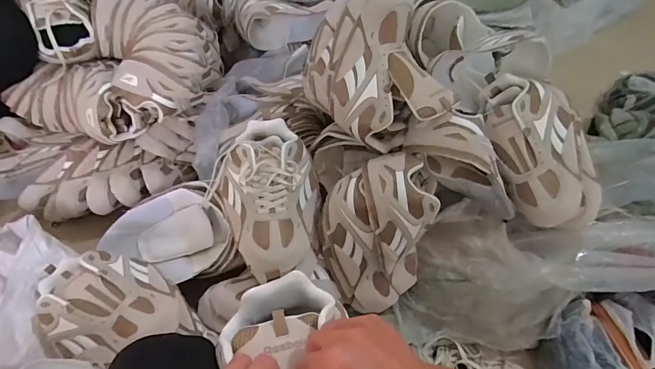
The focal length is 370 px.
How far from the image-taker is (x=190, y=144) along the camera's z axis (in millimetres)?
823

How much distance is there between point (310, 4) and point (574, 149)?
672 millimetres

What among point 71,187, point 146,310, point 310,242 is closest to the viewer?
point 146,310

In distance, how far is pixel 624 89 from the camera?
3.406 feet

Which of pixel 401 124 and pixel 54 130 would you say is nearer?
pixel 401 124

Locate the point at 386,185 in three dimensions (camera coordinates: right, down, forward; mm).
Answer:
(91, 1, 572)

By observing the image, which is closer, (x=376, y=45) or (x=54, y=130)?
(x=376, y=45)

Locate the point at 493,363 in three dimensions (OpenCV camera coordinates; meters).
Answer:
(0.312, 0.336, 0.694)

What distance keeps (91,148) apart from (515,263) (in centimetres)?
85.9

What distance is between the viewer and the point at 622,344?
622 mm

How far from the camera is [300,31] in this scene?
0.981 m

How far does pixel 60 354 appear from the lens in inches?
22.19

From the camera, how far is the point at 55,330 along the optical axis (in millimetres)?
557

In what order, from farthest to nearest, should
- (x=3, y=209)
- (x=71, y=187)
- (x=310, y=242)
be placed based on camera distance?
(x=3, y=209)
(x=71, y=187)
(x=310, y=242)

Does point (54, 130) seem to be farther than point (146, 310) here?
Yes

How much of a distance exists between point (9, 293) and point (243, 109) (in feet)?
1.824

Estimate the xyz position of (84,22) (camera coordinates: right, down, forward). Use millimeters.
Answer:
(-491, -328, 746)

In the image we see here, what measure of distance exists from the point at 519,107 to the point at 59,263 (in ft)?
2.715

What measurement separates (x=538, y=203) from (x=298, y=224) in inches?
15.68

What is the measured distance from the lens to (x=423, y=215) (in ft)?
1.916

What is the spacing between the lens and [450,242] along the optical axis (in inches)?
27.62

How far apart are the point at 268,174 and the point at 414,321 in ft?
1.301

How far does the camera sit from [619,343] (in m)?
0.624
